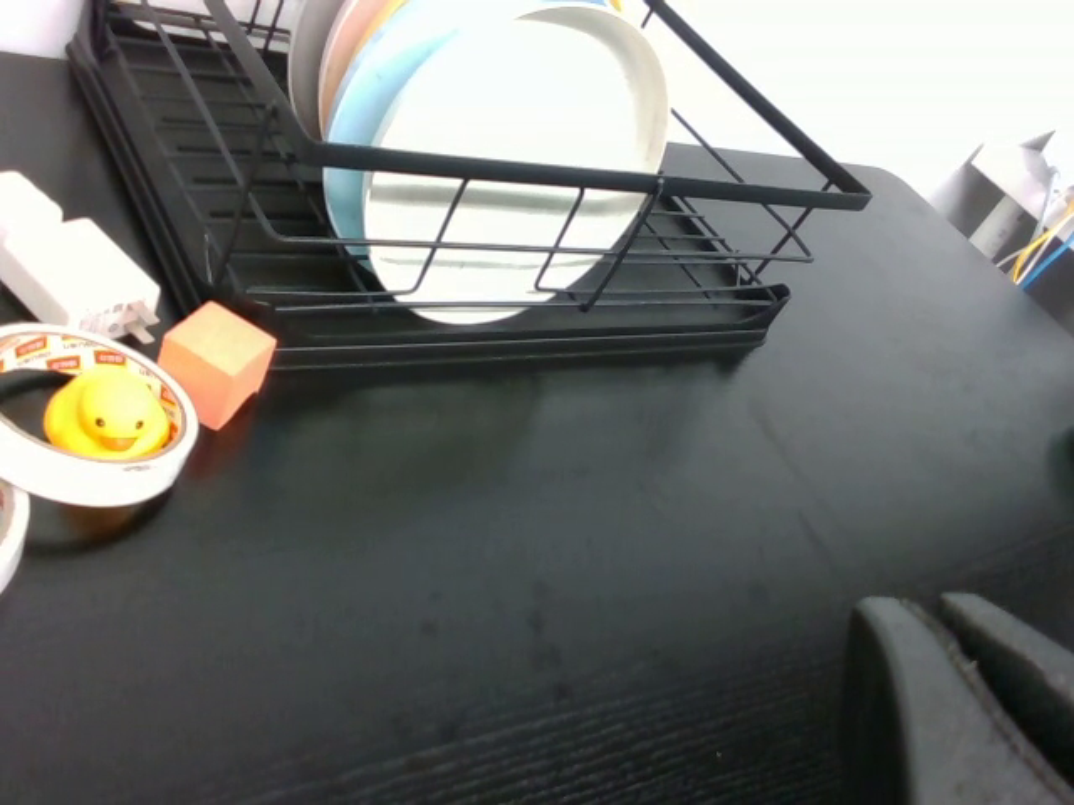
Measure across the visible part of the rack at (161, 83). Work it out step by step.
Real span ≈ 46.7 cm
Edge pixels: (128, 185), (861, 185)
Span in pixels = 861 - 128 = 733 px
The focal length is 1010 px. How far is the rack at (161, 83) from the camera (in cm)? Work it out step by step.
Distance = focal length · real span / span in pixels = 1010 · 46.7 / 733 = 64.3 cm
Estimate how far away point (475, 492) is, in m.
0.520
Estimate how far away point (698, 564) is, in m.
0.548
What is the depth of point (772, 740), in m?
0.479
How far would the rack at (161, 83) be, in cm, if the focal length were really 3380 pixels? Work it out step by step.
Distance = focal length · real span / span in pixels = 3380 · 46.7 / 733 = 215.3 cm
